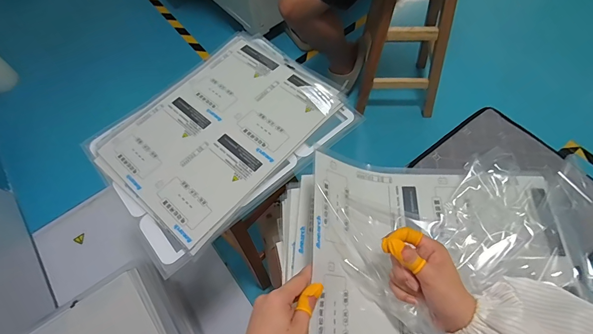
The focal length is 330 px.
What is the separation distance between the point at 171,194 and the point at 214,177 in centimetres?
7.7

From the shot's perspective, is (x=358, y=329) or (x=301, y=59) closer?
(x=358, y=329)

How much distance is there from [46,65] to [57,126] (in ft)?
1.215

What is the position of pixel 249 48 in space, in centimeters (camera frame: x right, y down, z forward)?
(-10.2, -25.5, 72.2)

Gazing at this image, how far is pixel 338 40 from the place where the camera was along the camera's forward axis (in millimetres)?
1071

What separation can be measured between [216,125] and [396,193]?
1.140 feet

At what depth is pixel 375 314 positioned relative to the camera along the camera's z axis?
1.422 ft

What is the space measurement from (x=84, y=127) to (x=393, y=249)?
239.7cm

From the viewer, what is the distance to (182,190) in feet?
1.871

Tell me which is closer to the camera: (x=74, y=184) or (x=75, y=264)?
(x=75, y=264)

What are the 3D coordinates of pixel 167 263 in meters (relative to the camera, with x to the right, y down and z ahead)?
(-0.201, 0.151, 0.521)

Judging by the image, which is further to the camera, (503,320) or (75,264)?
(75,264)

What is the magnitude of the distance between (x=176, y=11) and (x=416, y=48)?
1.311 metres

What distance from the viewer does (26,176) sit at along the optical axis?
5.977 feet

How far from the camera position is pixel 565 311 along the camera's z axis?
0.362 meters

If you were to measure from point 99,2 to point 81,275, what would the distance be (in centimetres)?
188.6

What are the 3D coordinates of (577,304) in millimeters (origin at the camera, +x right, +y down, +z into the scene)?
(305, 149, 362)

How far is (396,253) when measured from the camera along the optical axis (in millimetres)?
377

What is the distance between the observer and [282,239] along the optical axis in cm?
51.4

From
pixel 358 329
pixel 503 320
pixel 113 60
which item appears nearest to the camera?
pixel 503 320

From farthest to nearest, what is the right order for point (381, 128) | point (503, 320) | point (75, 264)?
point (381, 128), point (75, 264), point (503, 320)

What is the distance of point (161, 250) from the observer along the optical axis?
1.750ft

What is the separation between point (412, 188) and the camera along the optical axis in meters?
0.511
